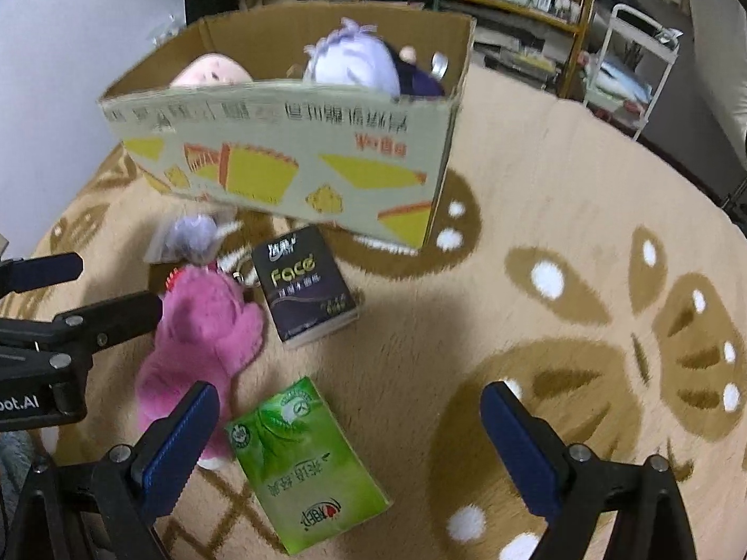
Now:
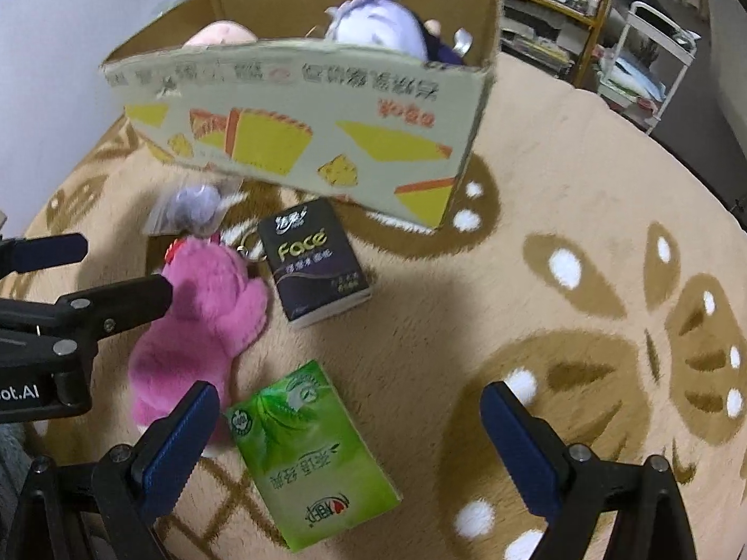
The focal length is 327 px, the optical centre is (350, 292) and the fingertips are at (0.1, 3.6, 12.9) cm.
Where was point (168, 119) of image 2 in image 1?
[164, 153]
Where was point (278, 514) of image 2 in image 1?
[276, 520]
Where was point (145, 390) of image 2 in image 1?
[151, 408]
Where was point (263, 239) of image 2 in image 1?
[257, 265]
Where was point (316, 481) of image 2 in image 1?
[309, 488]
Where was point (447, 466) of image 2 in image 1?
[436, 474]
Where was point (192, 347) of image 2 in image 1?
[194, 368]
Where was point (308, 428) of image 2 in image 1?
[301, 439]
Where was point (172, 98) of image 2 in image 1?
[167, 134]
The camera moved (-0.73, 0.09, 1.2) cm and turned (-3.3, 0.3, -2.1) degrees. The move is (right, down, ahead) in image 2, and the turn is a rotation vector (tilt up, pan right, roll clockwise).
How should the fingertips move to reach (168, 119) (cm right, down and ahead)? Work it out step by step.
Same point in image 1: (164, 153)
Lens distortion: too large to triangulate
Depth ≈ 17.0 cm
Right of the camera ≈ -12.1 cm
Down from the camera ≈ -11.5 cm
From the fingertips = (right, down, depth) - fingertips = (-12.1, -11.5, 17.0) - (0.1, 3.6, 12.9) = (-12.2, -15.1, 4.1) cm
Between the fingers? no
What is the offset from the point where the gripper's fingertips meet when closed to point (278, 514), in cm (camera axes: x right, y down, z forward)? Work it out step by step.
Same point in image 1: (276, 520)
Lens distortion: too large to triangulate
Depth ≈ 11.0 cm
Right of the camera ≈ -3.0 cm
Down from the camera ≈ 9.2 cm
From the fingertips = (right, down, depth) - fingertips = (-3.0, 9.2, 11.0) - (0.1, 3.6, 12.9) = (-3.1, 5.6, -1.9) cm
Between the fingers? no
